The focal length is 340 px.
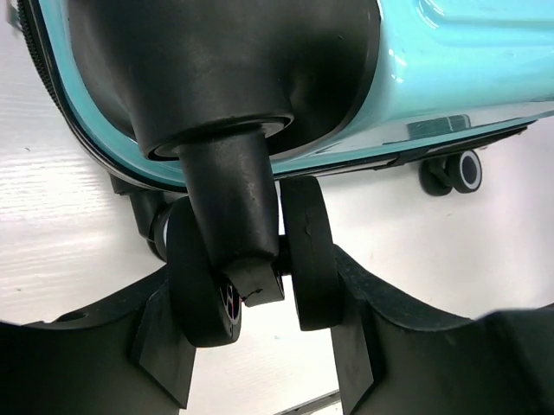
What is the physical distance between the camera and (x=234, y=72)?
7.3 cm

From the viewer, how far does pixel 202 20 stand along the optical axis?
2.75 inches

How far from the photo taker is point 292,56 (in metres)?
0.085

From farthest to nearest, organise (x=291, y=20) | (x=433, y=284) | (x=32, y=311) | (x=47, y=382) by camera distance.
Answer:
(x=433, y=284) > (x=32, y=311) > (x=291, y=20) > (x=47, y=382)

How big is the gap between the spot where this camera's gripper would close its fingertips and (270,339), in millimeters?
209

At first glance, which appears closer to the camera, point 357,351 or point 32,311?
point 357,351

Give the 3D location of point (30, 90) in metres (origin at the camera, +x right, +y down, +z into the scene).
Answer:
(-0.184, -0.090, 0.248)

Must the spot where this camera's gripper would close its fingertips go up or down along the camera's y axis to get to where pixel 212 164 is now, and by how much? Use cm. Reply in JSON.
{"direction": "up", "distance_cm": 2.7}

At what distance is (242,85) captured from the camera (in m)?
0.074

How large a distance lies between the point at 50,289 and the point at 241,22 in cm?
26.0

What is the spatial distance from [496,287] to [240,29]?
54.3 cm

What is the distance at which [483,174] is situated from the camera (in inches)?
18.76

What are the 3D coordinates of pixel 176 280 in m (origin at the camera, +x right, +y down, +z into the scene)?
(-0.029, 0.019, 0.094)

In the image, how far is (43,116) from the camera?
0.251 m

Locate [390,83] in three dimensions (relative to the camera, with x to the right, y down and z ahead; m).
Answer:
(0.033, -0.038, 0.100)

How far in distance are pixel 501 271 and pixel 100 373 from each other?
562 millimetres

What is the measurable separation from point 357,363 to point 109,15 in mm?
99

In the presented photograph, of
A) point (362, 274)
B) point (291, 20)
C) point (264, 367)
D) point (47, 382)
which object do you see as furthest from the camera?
point (264, 367)

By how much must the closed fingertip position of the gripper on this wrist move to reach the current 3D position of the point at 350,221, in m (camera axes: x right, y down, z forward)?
(0.084, -0.006, 0.224)

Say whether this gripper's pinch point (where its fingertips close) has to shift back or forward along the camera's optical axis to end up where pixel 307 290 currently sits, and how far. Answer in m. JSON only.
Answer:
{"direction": "back", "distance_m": 0.053}

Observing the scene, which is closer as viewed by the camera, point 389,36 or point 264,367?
point 389,36

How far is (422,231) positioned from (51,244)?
389 mm

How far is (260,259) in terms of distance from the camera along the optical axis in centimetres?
8.5

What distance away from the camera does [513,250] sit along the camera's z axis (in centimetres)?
50.5

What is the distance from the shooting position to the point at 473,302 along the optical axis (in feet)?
1.516

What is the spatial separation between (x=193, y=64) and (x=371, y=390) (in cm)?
8.0

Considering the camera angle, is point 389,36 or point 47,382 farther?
point 389,36
